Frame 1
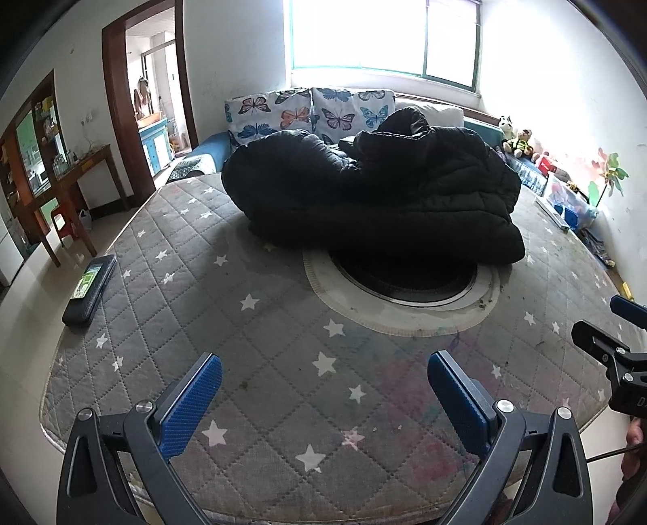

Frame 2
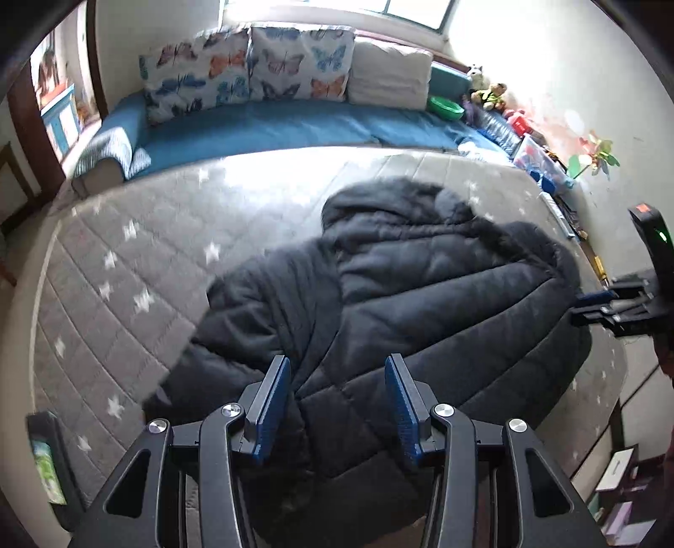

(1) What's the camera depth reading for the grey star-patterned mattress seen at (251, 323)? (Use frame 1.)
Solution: 323 millimeters
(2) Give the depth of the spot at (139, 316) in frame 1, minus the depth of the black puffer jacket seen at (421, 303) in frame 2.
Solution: 129 millimeters
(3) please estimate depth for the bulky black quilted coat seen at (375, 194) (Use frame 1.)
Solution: 361 millimeters
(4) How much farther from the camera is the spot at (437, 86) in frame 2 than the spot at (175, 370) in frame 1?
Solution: 1320 millimeters
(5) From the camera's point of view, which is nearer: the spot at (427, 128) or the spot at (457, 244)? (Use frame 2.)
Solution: the spot at (457, 244)
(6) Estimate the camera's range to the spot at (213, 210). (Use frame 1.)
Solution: 526 millimeters
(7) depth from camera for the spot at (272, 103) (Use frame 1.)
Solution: 1531 millimeters
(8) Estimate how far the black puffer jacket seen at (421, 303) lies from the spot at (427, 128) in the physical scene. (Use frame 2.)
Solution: 1768 millimeters
